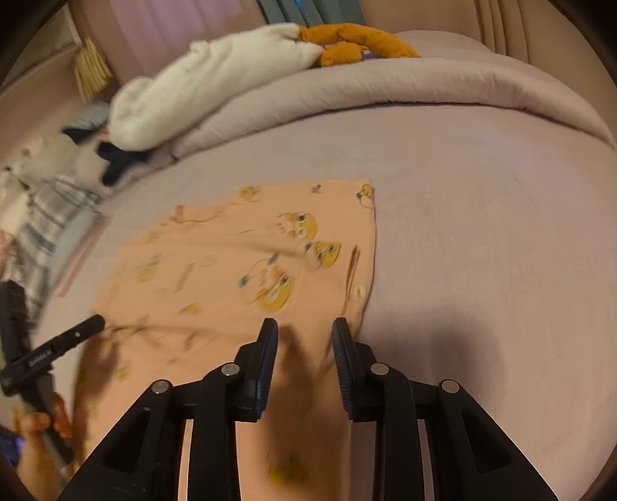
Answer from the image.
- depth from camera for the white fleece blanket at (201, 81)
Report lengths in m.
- 0.337 m
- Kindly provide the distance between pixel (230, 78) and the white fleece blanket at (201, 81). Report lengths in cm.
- 6.2 cm
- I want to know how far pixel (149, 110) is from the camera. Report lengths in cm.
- 34.8 cm
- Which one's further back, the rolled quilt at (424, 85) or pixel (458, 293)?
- The rolled quilt at (424, 85)
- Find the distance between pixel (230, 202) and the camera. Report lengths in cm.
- 26.5 cm
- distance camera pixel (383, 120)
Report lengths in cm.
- 29.4 cm
